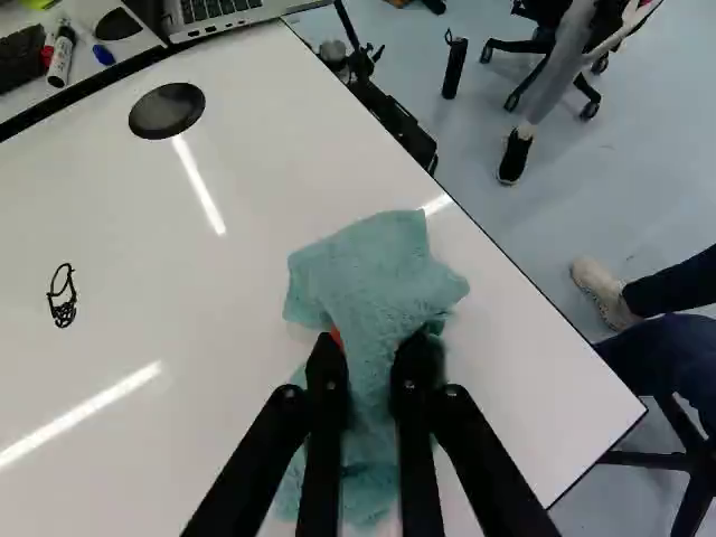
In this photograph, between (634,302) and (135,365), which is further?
(634,302)

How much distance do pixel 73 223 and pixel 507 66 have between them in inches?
76.85

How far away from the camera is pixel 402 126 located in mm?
1131

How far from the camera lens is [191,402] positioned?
202 millimetres

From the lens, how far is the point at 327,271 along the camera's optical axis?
15.4cm

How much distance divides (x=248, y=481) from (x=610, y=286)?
1.22 meters

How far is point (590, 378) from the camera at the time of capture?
20.2 cm

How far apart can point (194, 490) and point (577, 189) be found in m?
1.55

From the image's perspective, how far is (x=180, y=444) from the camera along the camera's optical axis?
0.19 m

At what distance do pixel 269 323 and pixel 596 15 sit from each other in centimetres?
121.2

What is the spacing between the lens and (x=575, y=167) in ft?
4.00

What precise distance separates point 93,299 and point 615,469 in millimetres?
1346

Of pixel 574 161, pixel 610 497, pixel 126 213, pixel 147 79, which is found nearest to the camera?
pixel 126 213

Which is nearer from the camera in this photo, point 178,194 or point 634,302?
point 178,194

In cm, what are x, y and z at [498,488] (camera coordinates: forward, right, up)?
(8.6, 4.2, -6.8)

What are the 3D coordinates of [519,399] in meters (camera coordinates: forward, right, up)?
(0.199, 0.114, -0.091)

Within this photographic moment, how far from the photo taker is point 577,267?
1002mm

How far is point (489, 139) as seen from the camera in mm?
1283

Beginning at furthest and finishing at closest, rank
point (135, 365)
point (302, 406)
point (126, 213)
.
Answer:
point (126, 213) → point (135, 365) → point (302, 406)

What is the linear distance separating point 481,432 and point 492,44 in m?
1.94

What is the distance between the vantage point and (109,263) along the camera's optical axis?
0.24 meters

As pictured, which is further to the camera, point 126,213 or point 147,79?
point 147,79

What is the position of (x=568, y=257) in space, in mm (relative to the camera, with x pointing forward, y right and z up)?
(1067, 809, 84)
